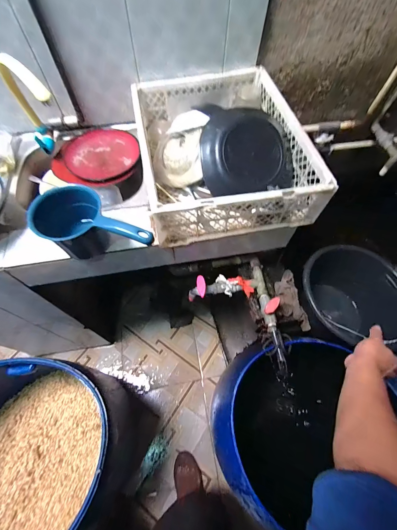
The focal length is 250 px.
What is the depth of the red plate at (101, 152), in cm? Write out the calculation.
Endpoints: (61, 155), (140, 155)
Actual span ≈ 24.5 cm
Span in pixels = 140 - 61 = 79 px
Depth = focal length · actual span / span in pixels = 250 · 24.5 / 79 = 77.5 cm
